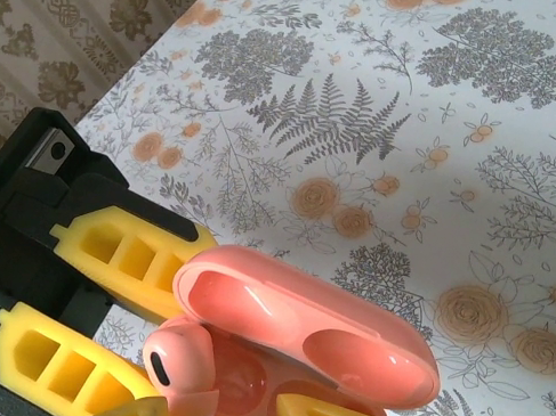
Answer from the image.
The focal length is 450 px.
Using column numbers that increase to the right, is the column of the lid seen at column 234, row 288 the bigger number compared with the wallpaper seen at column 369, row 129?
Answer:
No
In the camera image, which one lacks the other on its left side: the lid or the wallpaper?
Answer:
The lid
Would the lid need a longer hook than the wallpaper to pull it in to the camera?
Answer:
No
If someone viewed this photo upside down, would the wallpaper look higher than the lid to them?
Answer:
No
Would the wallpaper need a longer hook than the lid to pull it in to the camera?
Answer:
Yes
